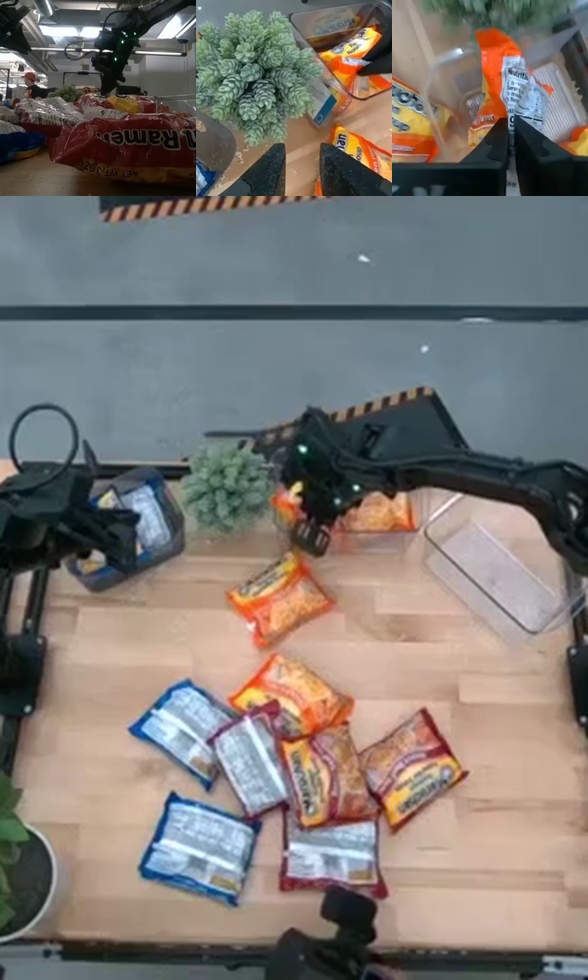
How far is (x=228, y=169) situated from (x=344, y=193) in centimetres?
27.7

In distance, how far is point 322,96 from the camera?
14.59 inches

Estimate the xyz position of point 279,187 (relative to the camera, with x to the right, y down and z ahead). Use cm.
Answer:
(-0.4, 2.5, 7.6)

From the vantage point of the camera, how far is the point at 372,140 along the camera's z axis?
44.6cm

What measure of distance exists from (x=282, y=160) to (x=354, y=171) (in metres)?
0.023

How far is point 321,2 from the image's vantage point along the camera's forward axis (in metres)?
2.256

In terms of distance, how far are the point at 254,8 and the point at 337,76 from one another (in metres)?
1.750

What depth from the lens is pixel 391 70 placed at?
34.8 cm

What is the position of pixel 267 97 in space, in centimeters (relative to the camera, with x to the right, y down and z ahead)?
(-2.7, 0.0, 27.1)

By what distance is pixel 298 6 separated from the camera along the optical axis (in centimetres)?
216.2

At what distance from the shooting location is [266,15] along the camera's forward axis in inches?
76.88

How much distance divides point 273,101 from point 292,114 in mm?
29

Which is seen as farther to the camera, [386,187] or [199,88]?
[199,88]

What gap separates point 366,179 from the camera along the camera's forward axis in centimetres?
7.5

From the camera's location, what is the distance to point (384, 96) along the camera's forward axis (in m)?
0.522

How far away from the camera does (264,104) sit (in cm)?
27.2

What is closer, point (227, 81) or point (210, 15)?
point (227, 81)

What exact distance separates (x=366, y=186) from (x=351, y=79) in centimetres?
29.4

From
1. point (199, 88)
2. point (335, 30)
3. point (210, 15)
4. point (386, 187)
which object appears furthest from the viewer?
point (210, 15)

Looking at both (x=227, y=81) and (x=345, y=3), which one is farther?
(x=345, y=3)

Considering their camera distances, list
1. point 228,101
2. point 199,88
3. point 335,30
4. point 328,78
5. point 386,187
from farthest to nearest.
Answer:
point 335,30
point 328,78
point 199,88
point 228,101
point 386,187

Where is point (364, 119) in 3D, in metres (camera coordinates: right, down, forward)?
(0.115, 0.035, 0.468)
